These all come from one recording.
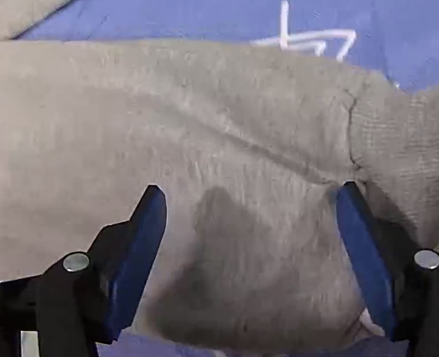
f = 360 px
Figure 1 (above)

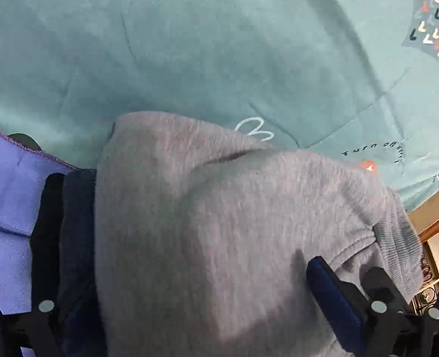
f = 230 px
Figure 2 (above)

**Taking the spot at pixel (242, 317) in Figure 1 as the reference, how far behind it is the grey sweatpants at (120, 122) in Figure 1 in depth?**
Approximately 6.1 cm

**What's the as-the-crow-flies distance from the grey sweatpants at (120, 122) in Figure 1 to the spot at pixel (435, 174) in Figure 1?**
Approximately 15.6 cm

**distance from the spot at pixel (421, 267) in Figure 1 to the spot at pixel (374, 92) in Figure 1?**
Approximately 8.2 cm

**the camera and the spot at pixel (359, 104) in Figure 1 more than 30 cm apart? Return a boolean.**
False

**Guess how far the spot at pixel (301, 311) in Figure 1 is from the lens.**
Approximately 12.1 cm

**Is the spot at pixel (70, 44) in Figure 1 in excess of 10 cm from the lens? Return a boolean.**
True

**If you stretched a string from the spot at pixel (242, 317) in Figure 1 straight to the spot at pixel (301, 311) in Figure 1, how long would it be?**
Approximately 2.2 cm

